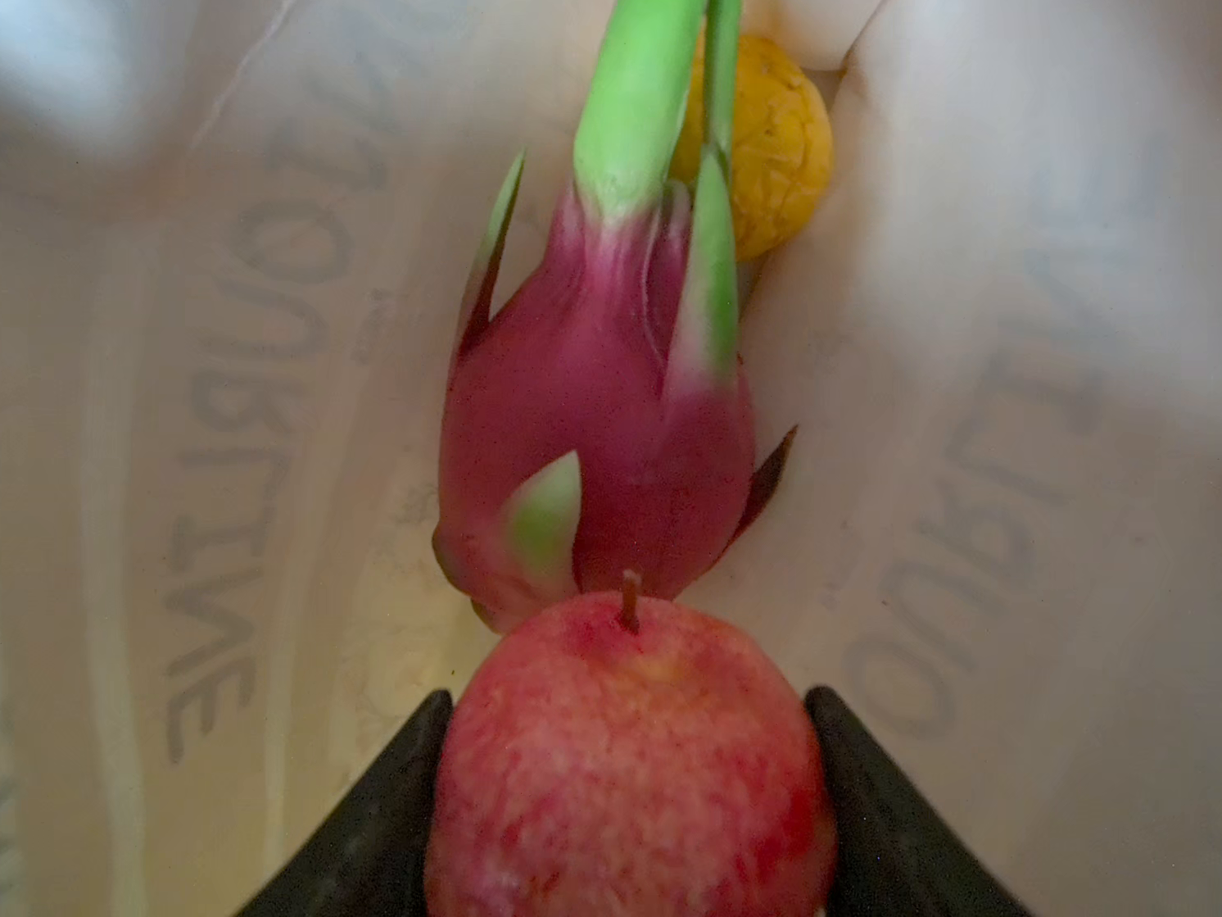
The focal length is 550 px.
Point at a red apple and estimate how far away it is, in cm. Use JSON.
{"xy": [633, 788], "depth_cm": 6.4}
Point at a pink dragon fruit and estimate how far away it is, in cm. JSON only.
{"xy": [611, 304], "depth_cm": 12.2}
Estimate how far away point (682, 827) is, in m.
0.06
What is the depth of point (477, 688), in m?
0.08
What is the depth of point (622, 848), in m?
0.06
